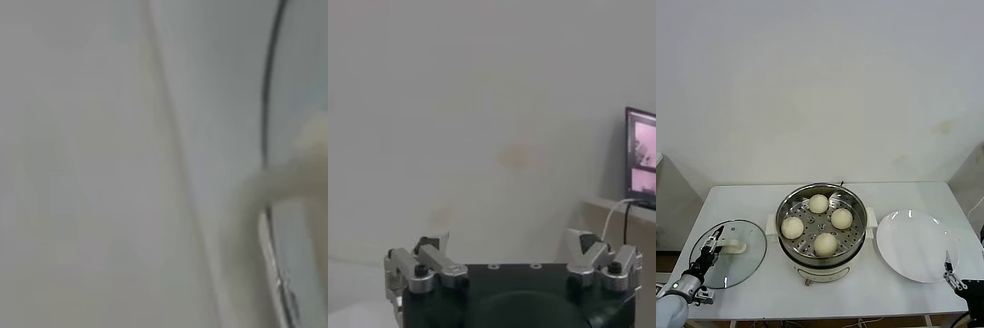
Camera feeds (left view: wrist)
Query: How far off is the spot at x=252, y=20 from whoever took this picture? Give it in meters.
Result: approx. 0.330 m
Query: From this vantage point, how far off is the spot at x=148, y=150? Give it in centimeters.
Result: approx. 58.6 cm
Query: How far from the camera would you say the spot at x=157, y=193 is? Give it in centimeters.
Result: approx. 58.0 cm
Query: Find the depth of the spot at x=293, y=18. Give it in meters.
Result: approx. 0.282 m
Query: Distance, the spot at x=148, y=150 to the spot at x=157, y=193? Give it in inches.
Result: approx. 1.7 in
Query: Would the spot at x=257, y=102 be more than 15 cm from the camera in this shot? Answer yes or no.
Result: yes
